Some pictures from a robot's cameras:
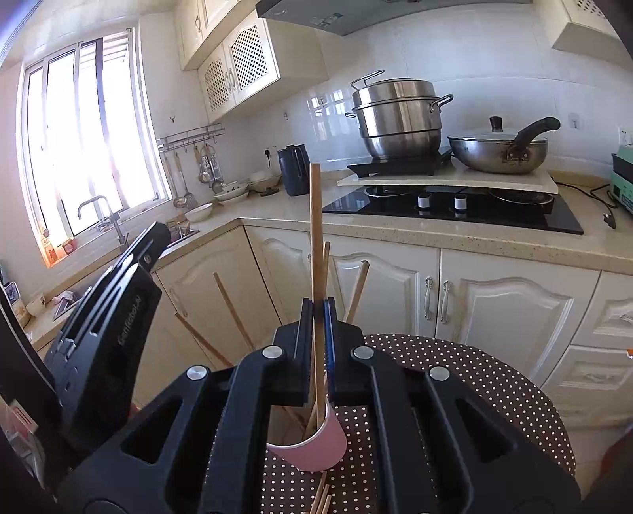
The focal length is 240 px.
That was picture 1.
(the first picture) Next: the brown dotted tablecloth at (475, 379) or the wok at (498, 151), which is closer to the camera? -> the brown dotted tablecloth
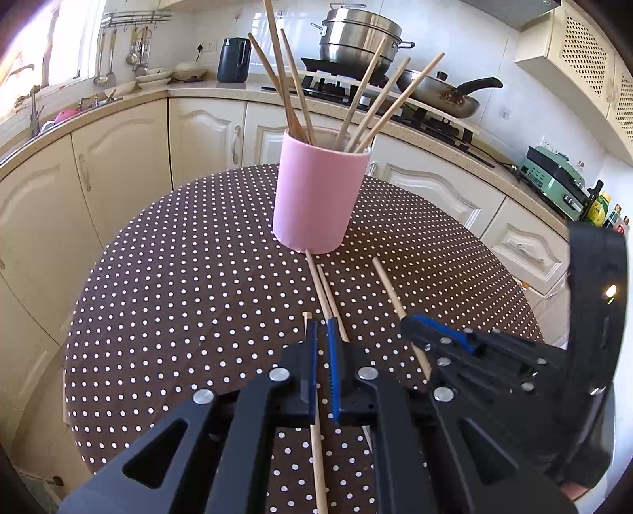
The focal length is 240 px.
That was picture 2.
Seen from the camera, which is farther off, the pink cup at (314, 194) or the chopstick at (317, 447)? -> the pink cup
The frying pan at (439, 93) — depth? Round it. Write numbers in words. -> fifty-three centimetres
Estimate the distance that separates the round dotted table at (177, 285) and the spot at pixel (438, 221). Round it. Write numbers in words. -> thirty-eight centimetres
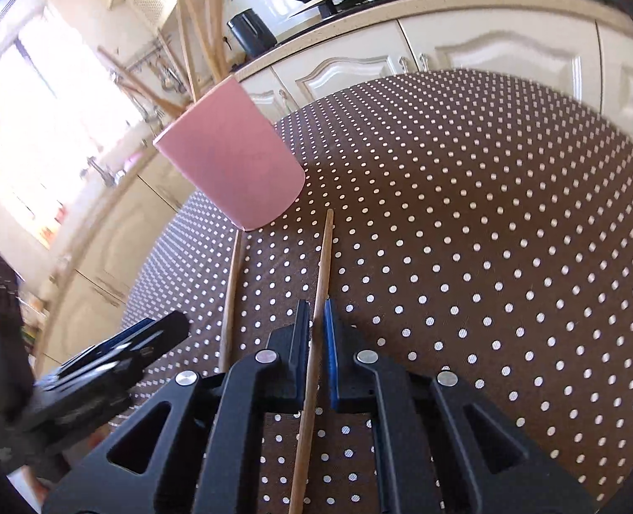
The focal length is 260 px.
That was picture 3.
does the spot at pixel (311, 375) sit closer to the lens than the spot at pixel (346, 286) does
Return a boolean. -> true
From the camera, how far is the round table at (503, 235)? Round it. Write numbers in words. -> ten centimetres
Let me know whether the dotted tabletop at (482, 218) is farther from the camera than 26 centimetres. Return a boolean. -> false
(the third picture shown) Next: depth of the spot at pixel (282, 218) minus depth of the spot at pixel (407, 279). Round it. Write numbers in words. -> seven centimetres
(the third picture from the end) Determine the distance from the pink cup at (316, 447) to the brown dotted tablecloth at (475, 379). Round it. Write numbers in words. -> twenty-three centimetres
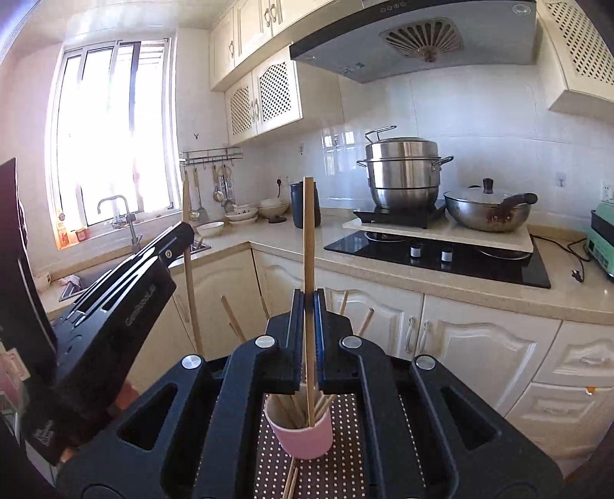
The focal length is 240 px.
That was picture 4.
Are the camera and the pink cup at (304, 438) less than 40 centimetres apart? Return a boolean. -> true
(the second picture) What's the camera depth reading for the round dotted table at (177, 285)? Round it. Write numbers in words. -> nineteen centimetres
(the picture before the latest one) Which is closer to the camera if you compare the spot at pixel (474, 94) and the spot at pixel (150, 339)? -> the spot at pixel (150, 339)
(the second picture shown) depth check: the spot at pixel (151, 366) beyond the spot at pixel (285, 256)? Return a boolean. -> false
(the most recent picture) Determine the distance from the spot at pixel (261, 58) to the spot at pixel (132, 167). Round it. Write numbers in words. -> one hundred three centimetres
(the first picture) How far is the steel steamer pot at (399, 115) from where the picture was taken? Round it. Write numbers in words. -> fifty-nine centimetres
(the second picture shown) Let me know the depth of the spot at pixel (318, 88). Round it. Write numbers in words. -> sixty-nine centimetres
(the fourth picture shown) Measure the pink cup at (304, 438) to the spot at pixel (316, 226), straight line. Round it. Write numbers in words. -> one hundred three centimetres
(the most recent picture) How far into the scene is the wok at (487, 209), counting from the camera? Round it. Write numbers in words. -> fifty centimetres
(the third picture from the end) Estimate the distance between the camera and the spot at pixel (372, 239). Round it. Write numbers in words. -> twenty-nine centimetres
